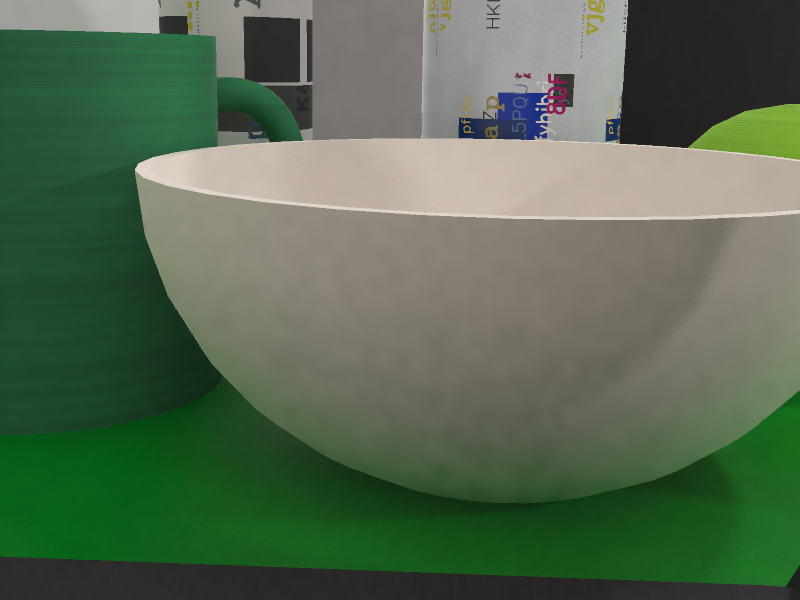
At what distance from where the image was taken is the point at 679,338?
6.64 inches

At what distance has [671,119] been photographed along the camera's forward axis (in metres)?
0.774

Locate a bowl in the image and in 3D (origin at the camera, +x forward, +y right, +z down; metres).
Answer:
(489, 302), at (0.163, 0.014, 0.000)

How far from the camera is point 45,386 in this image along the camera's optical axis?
249mm

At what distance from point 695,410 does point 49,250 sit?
14.7 cm

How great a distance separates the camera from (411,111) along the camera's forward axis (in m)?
3.185

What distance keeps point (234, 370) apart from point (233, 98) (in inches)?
5.01

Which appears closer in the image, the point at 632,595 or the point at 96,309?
the point at 632,595

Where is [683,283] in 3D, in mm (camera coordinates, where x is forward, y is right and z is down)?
(164, 44, -3)

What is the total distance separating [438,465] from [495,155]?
14.1cm

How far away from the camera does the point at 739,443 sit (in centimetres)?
25.3

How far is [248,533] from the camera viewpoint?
201 millimetres

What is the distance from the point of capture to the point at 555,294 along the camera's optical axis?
0.162 m

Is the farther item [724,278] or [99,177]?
[99,177]

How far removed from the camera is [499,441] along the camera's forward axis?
0.593 ft

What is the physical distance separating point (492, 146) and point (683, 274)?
0.154m

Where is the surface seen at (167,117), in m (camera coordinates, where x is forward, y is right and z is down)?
(0.254, -0.055, -0.044)

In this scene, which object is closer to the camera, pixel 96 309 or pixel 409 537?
pixel 409 537
